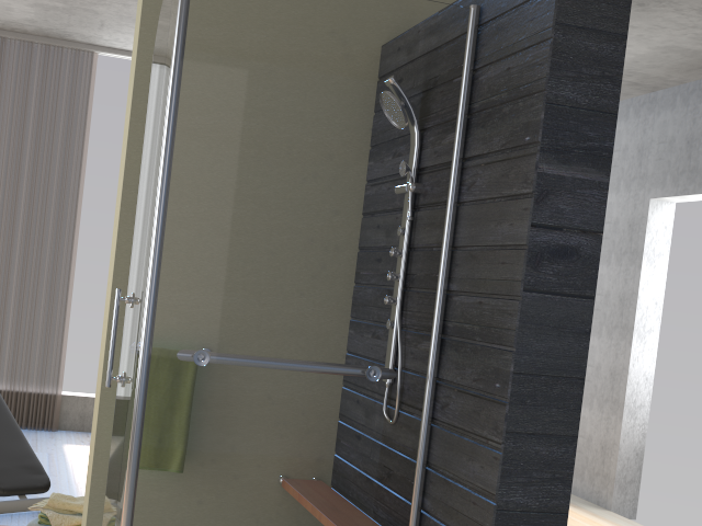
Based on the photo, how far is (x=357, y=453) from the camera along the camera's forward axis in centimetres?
272

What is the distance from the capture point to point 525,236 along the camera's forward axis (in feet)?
7.94

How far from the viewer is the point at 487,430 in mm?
2478

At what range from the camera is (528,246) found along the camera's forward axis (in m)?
2.41

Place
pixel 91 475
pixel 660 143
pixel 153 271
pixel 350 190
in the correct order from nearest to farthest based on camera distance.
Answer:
pixel 153 271, pixel 350 190, pixel 91 475, pixel 660 143

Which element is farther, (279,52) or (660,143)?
(660,143)

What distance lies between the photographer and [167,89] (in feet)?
8.52

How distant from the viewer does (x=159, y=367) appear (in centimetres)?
254

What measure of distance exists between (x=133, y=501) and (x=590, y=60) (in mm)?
1616

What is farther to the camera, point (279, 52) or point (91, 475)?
point (91, 475)

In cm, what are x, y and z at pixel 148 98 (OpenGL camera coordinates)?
(-64, 52, -306)

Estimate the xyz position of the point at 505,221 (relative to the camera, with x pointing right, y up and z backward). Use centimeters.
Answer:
(39, 10, -253)

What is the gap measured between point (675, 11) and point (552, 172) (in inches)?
114

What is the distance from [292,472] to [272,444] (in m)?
0.10

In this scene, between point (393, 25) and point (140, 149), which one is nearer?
point (393, 25)

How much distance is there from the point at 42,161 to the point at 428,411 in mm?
4805

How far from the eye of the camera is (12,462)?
4647 mm

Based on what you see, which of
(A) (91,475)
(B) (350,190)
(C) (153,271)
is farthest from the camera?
(A) (91,475)

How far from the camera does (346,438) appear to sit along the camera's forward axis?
271 centimetres

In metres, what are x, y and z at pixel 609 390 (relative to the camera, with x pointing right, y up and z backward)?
(1.73, -0.86, -6.65)

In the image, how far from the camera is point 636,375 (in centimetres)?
650

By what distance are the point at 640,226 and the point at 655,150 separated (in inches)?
19.5

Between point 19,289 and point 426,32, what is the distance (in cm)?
477
